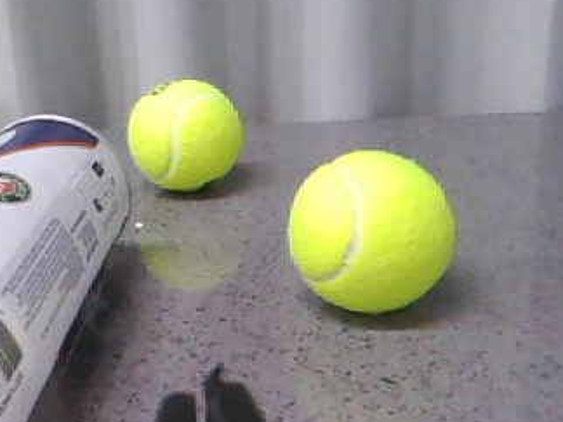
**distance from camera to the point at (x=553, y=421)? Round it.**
29 centimetres.

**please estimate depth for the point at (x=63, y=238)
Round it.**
30 centimetres.

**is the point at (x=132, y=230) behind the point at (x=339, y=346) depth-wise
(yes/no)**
Yes.

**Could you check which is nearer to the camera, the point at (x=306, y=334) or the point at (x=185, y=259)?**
The point at (x=306, y=334).

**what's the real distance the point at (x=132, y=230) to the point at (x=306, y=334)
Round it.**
14 centimetres.

